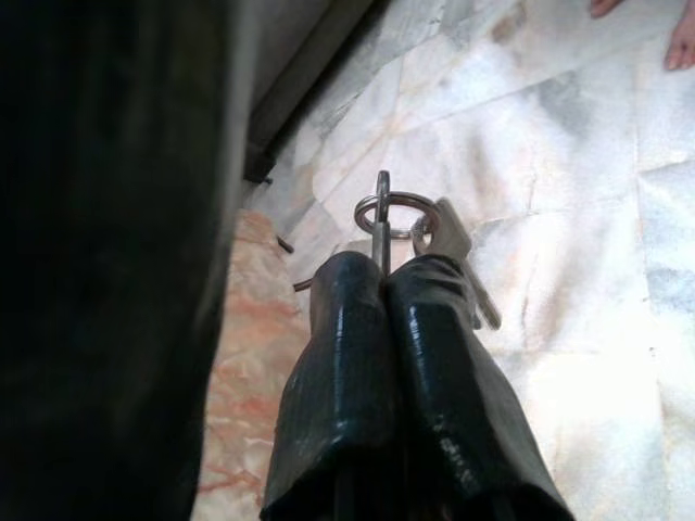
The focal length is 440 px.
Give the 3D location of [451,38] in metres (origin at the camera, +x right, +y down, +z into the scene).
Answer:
(0.278, -0.629, 1.234)

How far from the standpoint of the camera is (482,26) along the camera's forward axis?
1.153m

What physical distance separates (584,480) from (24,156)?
846 millimetres

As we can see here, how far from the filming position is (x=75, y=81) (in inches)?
2.43

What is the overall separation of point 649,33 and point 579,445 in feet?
2.505

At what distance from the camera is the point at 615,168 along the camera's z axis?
2.641 ft

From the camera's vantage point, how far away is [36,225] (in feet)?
0.212

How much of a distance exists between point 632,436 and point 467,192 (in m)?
0.584

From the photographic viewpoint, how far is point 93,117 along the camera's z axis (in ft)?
0.212

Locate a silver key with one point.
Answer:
[454,234]

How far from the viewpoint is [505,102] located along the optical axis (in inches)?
40.37

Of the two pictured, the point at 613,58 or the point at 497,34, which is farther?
the point at 497,34

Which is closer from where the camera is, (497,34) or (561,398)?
(561,398)

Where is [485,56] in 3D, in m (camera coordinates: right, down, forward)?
(0.339, -0.522, 1.115)

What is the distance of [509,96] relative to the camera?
102.3cm

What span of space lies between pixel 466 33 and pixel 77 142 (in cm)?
132.9

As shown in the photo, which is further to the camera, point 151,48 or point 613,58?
point 613,58

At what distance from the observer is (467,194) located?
3.398 feet
